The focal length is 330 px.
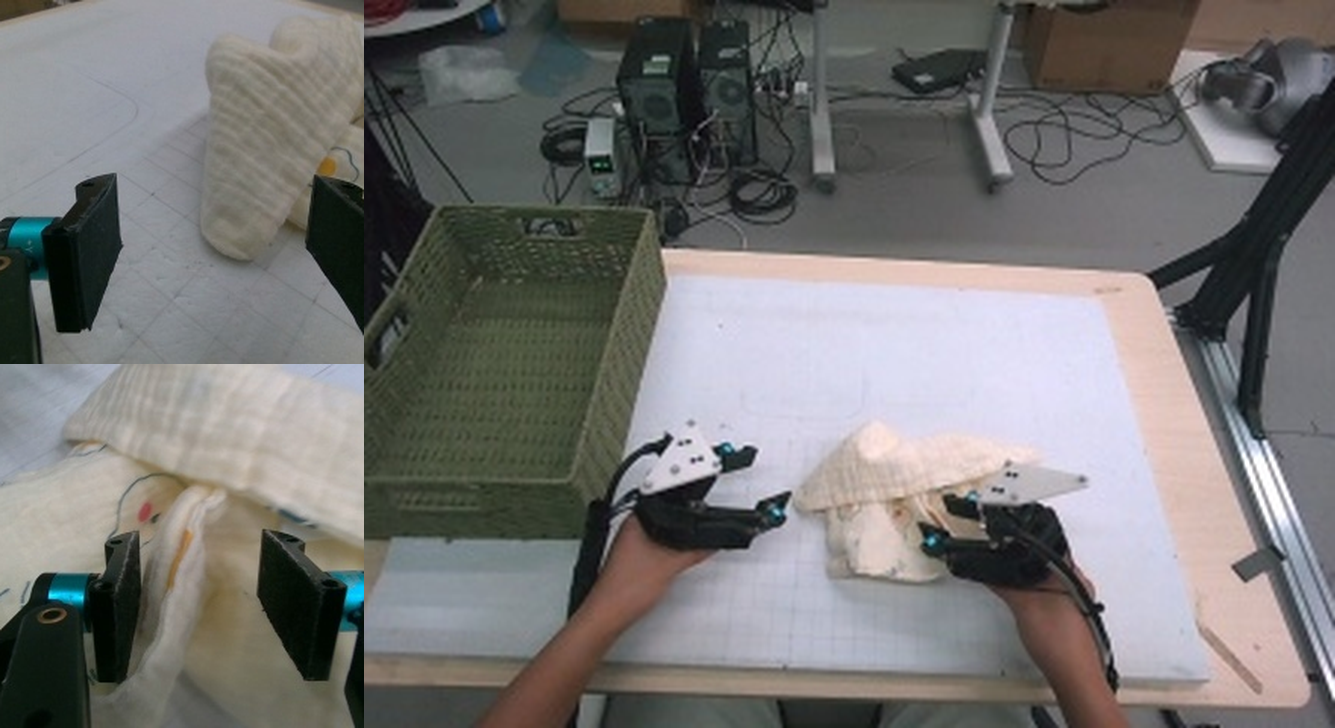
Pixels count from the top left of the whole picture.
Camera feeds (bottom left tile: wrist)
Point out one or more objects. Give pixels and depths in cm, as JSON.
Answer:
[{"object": "cloth", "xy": [330, 455], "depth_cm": 16.0}]

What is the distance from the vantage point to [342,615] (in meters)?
0.07

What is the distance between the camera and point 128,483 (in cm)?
15.3

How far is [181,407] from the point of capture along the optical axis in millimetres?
158

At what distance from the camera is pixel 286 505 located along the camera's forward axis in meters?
0.14

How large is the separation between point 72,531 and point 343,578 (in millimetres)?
105

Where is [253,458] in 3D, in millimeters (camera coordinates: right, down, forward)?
(31, -38, 146)

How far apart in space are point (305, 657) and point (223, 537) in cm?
6.5

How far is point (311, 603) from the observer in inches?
3.00

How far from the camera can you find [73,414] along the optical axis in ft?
0.66

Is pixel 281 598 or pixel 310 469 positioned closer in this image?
pixel 281 598

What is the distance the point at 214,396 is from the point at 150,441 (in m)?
0.04

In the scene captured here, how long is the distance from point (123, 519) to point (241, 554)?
0.179 feet

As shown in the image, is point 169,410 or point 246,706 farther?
point 169,410

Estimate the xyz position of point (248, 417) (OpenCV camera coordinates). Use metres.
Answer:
(0.030, -0.059, 0.153)

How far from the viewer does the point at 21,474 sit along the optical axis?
176 millimetres

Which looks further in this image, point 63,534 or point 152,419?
point 152,419

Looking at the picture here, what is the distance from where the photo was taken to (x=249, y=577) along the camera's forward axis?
12.2 centimetres
